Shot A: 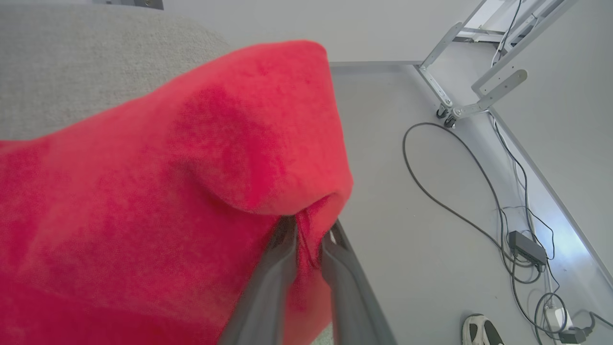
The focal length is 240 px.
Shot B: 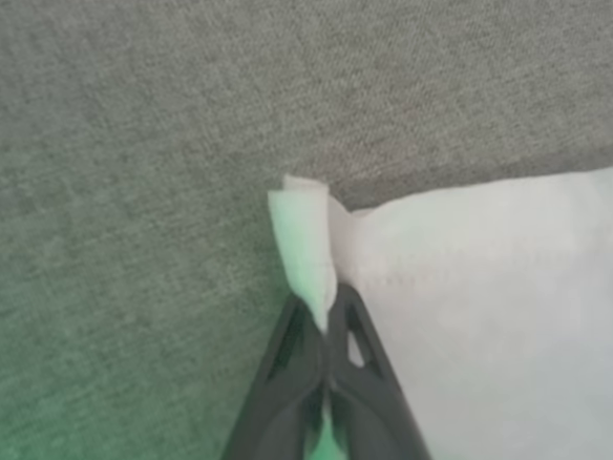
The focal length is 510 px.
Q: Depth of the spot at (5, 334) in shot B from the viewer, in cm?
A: 7.9 cm
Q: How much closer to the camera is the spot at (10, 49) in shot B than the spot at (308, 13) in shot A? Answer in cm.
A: 42.6 cm
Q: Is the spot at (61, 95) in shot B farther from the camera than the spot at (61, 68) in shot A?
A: no
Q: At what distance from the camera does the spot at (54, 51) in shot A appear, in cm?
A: 16.9 cm
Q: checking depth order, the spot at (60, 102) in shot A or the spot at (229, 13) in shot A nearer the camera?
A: the spot at (60, 102) in shot A
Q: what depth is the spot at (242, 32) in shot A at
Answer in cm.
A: 49.0 cm
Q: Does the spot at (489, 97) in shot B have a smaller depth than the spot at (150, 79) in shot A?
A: yes
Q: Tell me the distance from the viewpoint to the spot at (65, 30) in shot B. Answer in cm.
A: 8.8 cm
